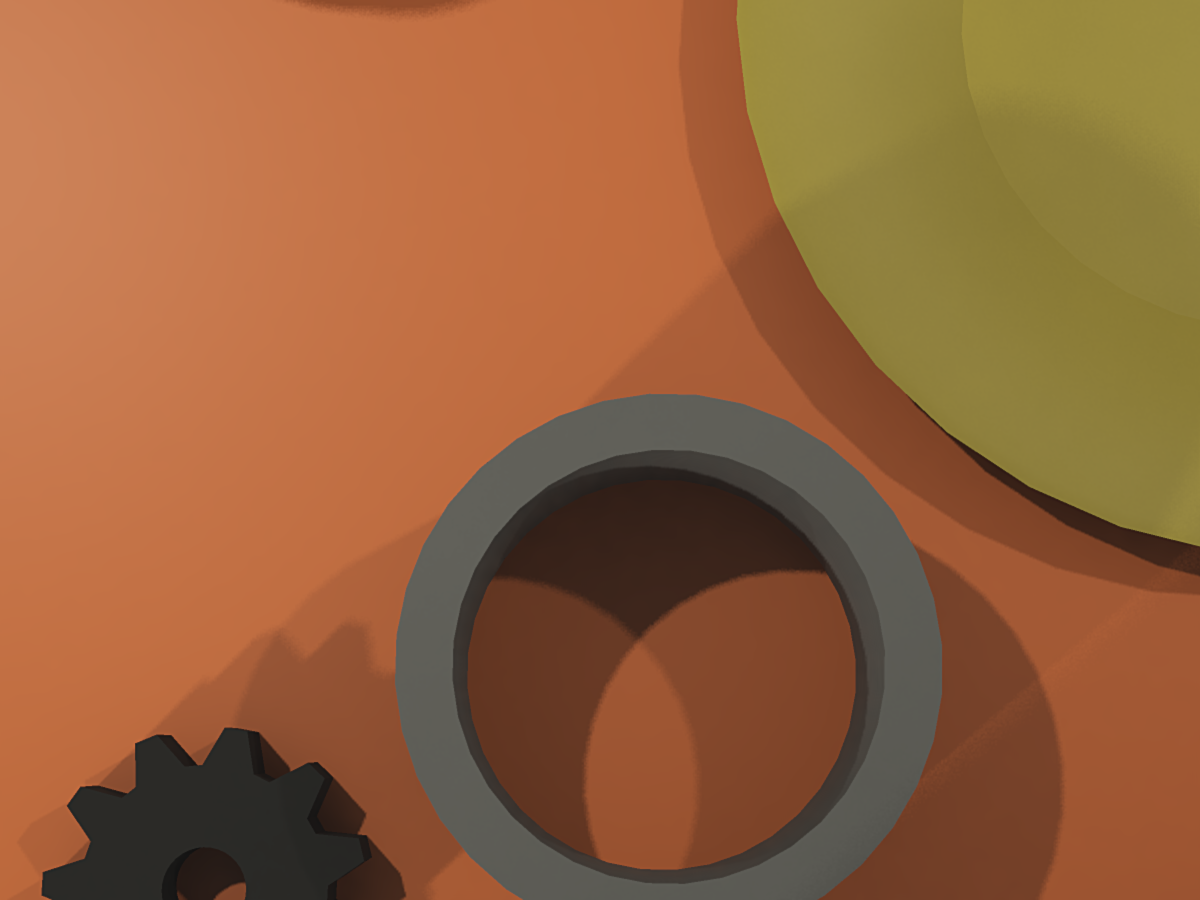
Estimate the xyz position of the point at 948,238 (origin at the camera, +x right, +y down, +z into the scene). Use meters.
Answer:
(0.068, -0.041, 0.465)

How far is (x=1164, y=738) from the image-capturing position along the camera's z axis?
18.26 inches

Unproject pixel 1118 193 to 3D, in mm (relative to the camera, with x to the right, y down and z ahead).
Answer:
(103, -51, 473)

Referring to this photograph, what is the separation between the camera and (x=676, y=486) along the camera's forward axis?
47.0cm

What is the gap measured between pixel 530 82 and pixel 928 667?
147mm

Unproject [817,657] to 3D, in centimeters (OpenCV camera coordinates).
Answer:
(4.3, 4.1, 46.6)

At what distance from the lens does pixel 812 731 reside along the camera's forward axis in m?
0.46

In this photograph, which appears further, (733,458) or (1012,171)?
(1012,171)

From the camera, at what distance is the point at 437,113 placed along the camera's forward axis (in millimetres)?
479

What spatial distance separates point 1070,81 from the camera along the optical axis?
1.561 feet

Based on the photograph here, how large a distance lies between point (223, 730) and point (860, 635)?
121 mm

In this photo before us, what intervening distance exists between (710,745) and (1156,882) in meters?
0.09

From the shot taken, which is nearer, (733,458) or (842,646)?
(733,458)

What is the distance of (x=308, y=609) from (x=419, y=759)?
62 mm

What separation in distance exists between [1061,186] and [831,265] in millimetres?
52

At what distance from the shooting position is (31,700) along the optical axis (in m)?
0.47

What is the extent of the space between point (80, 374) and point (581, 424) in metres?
0.11

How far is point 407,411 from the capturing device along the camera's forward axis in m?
0.47

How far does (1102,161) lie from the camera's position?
0.47m

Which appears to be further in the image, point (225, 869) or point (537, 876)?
point (225, 869)

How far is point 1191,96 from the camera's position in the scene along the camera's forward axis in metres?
0.48
